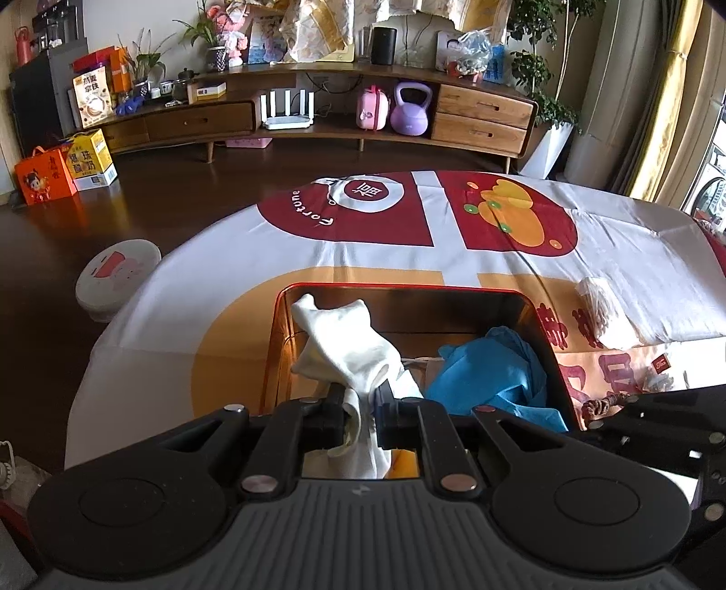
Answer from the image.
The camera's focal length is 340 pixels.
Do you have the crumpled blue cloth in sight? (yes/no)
yes
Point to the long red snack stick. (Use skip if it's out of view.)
skip
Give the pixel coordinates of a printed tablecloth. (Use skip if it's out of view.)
(x=227, y=291)
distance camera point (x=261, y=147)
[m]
around 1.63 m
